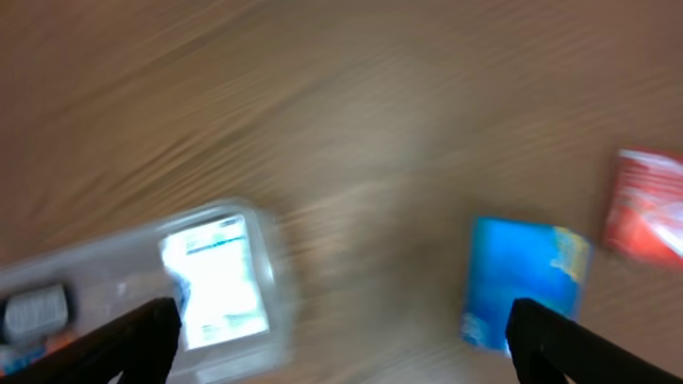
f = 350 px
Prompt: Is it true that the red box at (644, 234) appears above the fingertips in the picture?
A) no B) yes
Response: B

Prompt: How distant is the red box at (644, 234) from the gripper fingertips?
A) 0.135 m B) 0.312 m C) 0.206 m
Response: B

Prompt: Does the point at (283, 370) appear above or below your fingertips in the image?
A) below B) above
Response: A

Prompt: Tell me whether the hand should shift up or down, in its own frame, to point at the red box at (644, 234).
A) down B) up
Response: A

